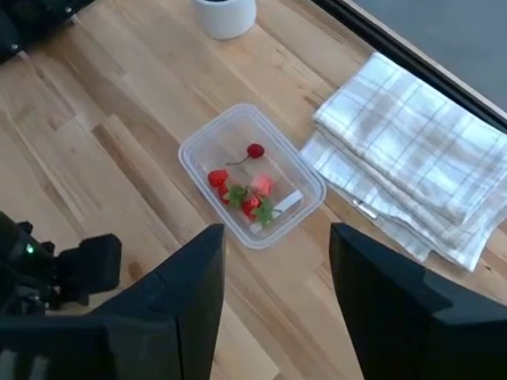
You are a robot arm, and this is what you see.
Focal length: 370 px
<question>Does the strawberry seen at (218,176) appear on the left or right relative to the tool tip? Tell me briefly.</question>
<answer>Left.</answer>
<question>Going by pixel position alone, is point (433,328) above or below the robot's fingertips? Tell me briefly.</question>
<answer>In the photo, point (433,328) is below the robot's fingertips.</answer>
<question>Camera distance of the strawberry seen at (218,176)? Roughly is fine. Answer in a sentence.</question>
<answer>It's 0.50 m away.</answer>
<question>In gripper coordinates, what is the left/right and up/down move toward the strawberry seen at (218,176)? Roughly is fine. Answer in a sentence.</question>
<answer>It's 0.05 m to the left and 0.12 m down.</answer>
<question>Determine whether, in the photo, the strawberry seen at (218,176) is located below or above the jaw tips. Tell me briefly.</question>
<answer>In the photo, the strawberry seen at (218,176) is above the jaw tips.</answer>
